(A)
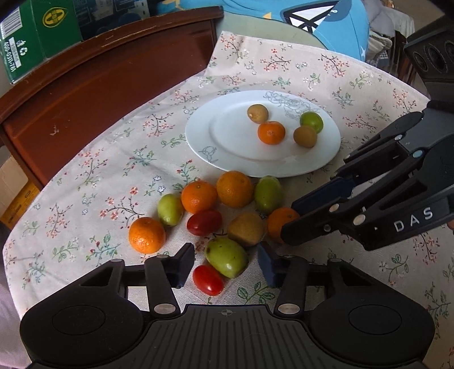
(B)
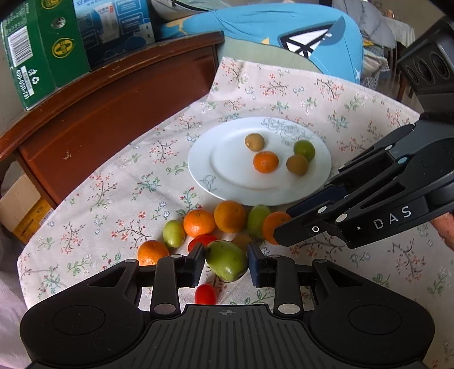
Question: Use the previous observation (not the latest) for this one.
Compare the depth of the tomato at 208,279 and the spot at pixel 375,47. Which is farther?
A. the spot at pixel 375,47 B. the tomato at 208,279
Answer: A

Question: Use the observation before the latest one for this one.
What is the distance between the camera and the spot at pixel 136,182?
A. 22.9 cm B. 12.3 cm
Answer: A

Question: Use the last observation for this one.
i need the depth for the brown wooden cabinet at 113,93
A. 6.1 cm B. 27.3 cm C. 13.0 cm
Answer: B

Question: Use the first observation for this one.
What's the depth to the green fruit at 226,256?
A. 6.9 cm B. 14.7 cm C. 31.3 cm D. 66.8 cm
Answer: B

